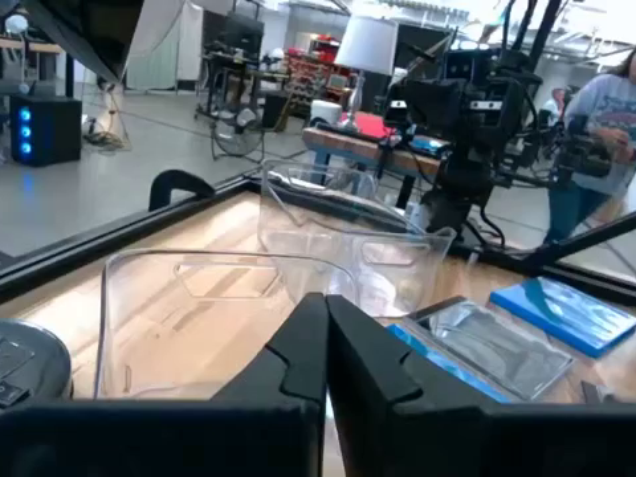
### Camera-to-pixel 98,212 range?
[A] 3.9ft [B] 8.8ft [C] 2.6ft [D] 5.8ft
[B]

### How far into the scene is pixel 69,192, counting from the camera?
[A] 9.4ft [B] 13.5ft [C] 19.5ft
[A]

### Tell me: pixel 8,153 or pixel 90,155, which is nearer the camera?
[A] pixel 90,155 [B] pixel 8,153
[B]

